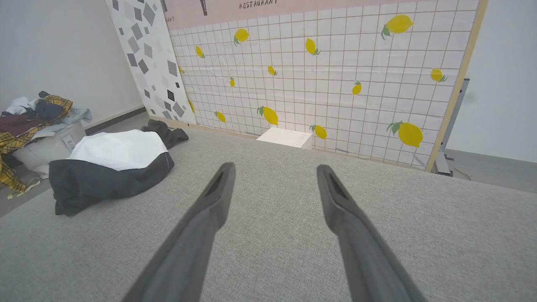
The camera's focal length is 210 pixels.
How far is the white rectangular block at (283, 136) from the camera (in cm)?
101.5
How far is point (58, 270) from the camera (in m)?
0.234
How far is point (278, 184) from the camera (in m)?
0.321
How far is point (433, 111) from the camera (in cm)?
67.0
